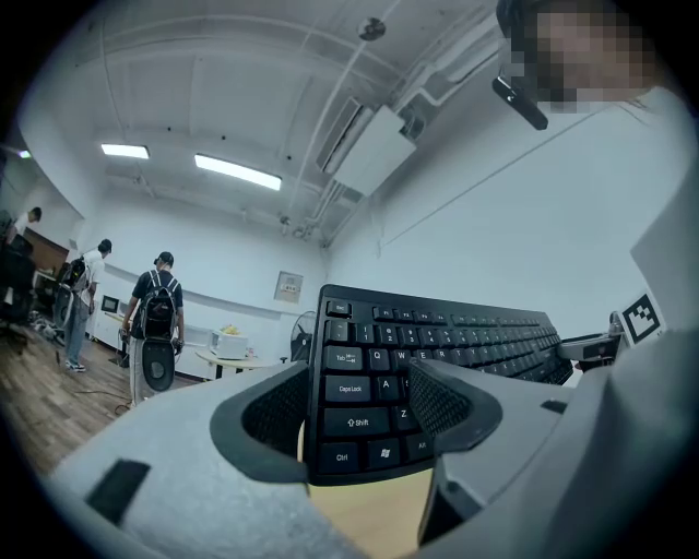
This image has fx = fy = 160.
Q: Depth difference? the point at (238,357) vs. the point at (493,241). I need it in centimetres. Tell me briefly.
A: The gap is 65 cm.
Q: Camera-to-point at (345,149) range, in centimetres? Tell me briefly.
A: Close to 151 cm.
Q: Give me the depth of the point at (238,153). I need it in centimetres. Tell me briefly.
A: Maybe 174 cm.
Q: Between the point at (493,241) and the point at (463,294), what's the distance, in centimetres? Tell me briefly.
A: My estimate is 35 cm.
